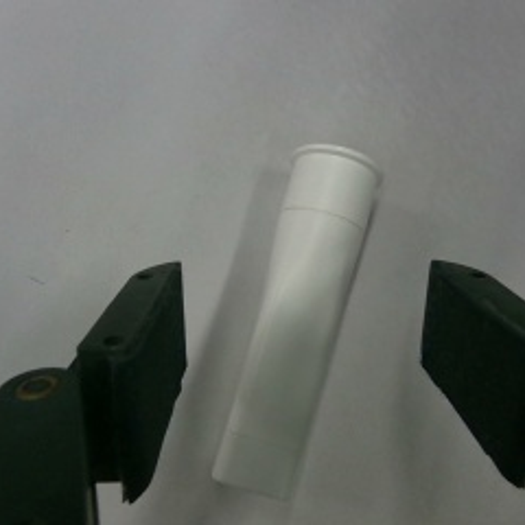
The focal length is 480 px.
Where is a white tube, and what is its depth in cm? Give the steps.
Location: (300, 329)
Edge pixels: (250, 489), (344, 147)
Size in pixels = √((344 − 250)² + (489 − 147)²) = 355 px
Real size ≈ 8.8 cm
Depth = focal length × real size ÷ size in pixels = 480 × 8.8 ÷ 355 = 11.9 cm
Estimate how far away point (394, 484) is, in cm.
13.2
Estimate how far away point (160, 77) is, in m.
0.15
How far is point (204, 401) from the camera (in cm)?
13.3
